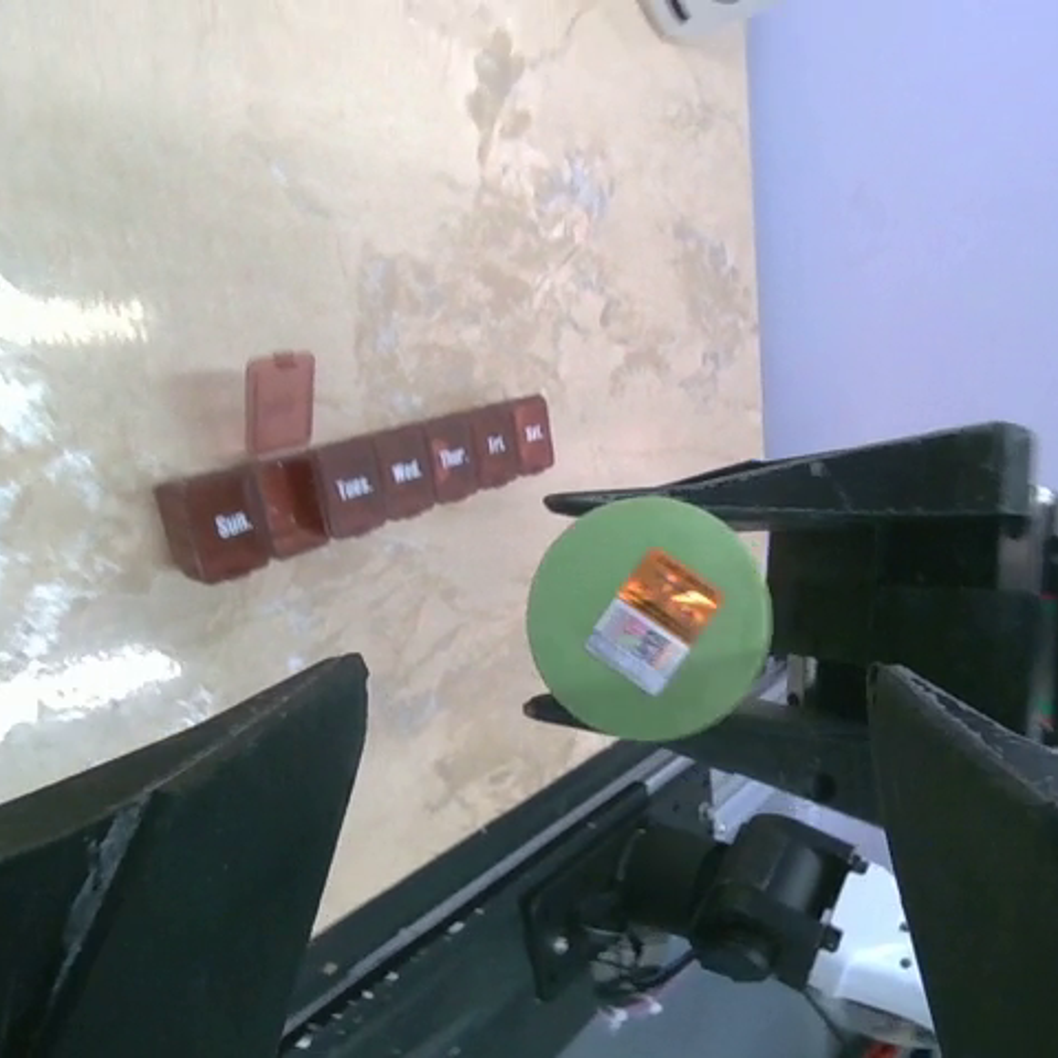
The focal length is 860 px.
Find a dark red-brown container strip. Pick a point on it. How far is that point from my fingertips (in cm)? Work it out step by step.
Where the fingertips would meet: pixel (612, 678), depth ≈ 14.8 cm
Dark red-brown container strip: pixel (212, 512), depth ≈ 30.6 cm
Forward = object depth - fingertip depth = 30.6 - 14.8 = 15.8 cm
Right of the fingertips ≈ -15.2 cm
Down from the fingertips ≈ -3.3 cm
Straight-line distance = sqrt(forward^2 + right^2 + down^2) = sqrt(15.8^2 + (-15.2)^2 + (-3.3)^2) = 22.2 cm
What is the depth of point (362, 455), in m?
0.36
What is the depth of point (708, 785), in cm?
63.7
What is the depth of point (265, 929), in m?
0.11
